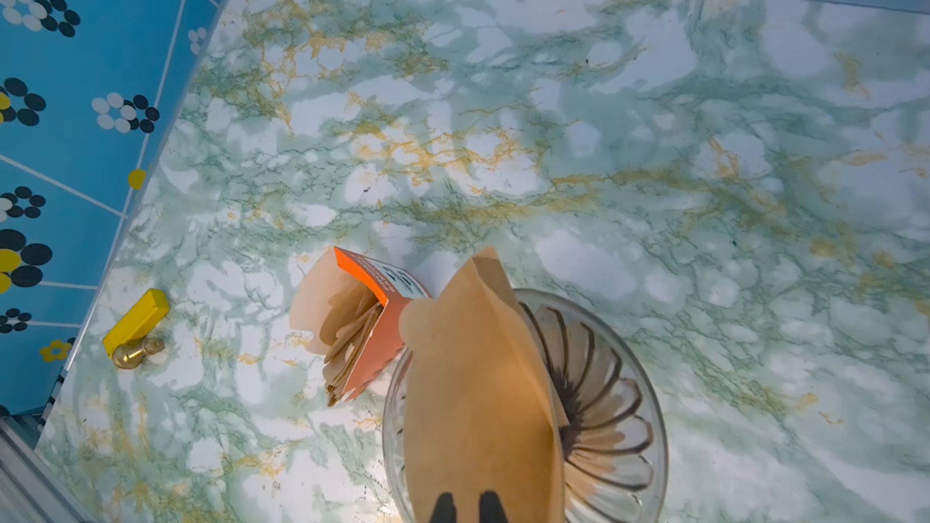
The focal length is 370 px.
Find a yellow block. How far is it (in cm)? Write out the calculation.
Location: (150, 308)
Edges: (107, 353), (164, 294)
Span in the image = sqrt((164 - 107)^2 + (353 - 294)^2) = 82 px
True span: about 9.7 cm
Distance from the camera = focal length * true span / span in the image = 370 * 9.7 / 82 = 43.8 cm
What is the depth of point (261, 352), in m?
0.40
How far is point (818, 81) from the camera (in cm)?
28.0
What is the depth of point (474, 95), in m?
0.36
